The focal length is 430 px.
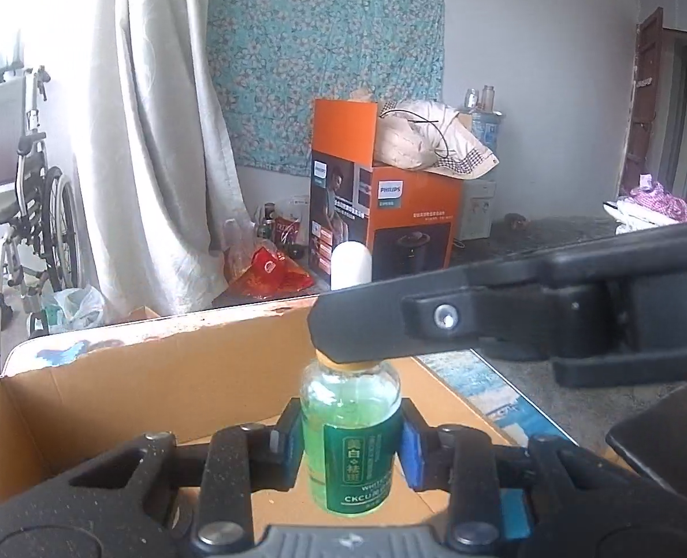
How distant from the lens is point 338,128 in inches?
59.82

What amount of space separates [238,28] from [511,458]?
2022 mm

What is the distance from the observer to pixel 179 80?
1.10m

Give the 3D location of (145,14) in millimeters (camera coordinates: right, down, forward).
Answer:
(-532, -722, 912)

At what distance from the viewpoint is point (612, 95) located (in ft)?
8.98

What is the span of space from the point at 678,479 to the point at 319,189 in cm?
156.1

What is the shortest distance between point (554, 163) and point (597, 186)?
0.65 metres

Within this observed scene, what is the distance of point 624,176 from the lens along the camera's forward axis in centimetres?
307.9

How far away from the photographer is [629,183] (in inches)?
117.41

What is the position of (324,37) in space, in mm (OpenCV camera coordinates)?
(-94, -1157, 1836)

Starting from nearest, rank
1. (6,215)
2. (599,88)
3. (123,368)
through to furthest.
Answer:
(123,368) → (6,215) → (599,88)

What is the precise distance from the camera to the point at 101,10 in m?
0.88

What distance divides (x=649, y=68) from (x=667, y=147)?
1.15 m

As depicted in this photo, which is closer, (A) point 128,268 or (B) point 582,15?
(A) point 128,268

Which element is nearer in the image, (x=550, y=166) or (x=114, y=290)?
(x=114, y=290)

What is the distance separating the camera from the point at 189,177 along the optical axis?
127.8 centimetres

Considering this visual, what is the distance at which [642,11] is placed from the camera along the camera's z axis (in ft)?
8.24

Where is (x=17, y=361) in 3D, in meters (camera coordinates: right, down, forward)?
(-0.419, 0.098, 0.428)

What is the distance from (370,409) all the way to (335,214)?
155.1 cm

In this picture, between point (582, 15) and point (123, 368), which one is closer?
point (123, 368)

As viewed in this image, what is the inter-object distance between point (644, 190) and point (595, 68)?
1965mm

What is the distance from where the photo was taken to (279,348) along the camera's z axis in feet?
1.25

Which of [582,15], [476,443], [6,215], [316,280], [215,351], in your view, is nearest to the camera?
[476,443]
